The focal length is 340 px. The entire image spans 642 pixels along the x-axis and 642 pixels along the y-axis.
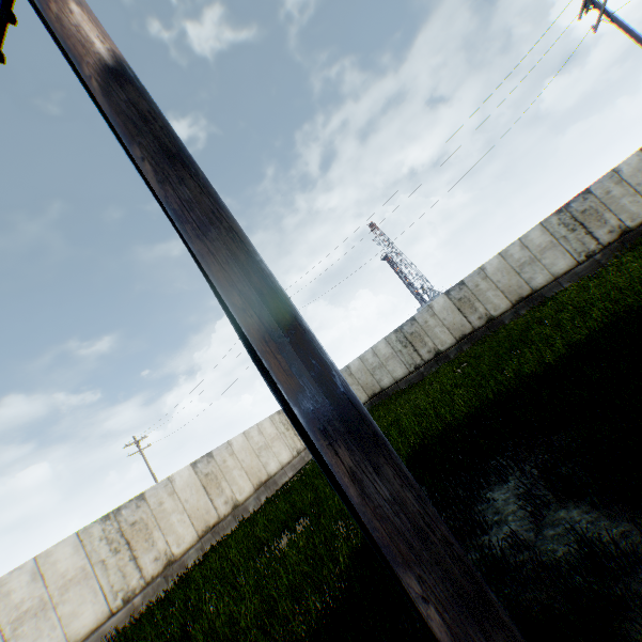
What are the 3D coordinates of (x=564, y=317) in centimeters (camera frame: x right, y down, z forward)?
(773, -11, 1096)

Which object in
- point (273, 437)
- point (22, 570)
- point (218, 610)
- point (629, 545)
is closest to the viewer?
point (629, 545)

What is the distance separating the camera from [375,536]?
1081mm

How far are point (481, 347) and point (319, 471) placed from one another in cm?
1029

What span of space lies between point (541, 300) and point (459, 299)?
4.12m

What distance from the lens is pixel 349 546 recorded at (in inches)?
241

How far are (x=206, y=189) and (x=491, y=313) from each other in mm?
21419

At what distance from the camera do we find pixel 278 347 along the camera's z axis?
3.79ft

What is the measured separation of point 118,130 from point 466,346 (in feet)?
71.8

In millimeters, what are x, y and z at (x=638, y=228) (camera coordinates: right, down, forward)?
(15231, -4476, 16526)

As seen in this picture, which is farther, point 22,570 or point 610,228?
point 610,228

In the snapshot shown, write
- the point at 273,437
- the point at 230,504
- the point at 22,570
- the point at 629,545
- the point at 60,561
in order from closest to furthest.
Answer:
the point at 629,545 < the point at 22,570 < the point at 60,561 < the point at 230,504 < the point at 273,437

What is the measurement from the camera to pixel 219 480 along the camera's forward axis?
16848 mm

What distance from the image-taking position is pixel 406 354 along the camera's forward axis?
2279cm

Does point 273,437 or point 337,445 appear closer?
point 337,445

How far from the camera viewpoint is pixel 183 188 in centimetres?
130

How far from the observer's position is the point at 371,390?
79.9 ft

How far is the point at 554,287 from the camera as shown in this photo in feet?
60.4

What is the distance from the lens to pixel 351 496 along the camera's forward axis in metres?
1.09

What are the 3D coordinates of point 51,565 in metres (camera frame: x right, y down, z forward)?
(-8.73, 7.91, 11.15)

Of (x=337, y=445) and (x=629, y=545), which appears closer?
(x=337, y=445)

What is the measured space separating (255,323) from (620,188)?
22.3 metres

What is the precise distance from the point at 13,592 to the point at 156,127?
597 inches
